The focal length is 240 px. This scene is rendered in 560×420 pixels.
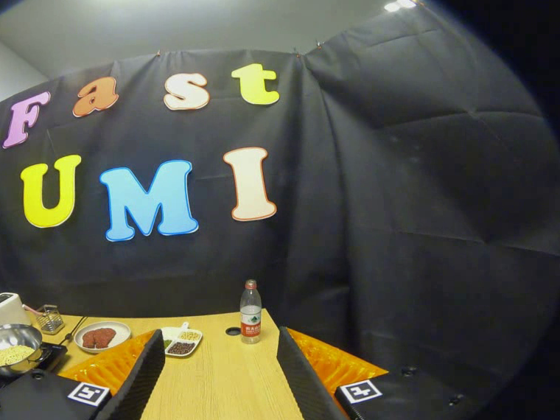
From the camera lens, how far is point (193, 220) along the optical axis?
790mm

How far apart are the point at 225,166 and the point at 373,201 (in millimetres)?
535

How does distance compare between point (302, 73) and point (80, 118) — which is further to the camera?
point (302, 73)

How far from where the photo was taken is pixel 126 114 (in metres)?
0.71

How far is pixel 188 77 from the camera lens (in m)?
0.80

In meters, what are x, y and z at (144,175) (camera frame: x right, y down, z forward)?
(-0.470, -0.154, 0.736)

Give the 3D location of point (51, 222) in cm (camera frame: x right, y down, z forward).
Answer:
(-84.4, 2.5, 58.2)

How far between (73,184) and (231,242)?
0.66 m

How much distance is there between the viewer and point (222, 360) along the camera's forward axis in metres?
0.50

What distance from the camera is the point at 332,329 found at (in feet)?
2.74

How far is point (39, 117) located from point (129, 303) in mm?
1034

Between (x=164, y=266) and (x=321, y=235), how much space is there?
0.59 metres

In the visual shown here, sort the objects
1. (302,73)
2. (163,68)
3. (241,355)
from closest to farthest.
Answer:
(241,355) → (163,68) → (302,73)

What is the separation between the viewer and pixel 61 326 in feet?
1.56

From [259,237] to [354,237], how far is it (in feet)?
1.13

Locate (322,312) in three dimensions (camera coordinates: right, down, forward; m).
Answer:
(0.189, 0.446, 0.855)

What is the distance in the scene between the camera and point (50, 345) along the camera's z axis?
31.6 centimetres

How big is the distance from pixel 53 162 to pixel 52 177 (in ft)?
0.25

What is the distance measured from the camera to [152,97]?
2.449 feet

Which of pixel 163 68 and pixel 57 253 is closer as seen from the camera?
pixel 57 253

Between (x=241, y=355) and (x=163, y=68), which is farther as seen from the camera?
(x=163, y=68)

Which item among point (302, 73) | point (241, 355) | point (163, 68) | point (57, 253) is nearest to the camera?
point (241, 355)

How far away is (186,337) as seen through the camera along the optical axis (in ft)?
1.90
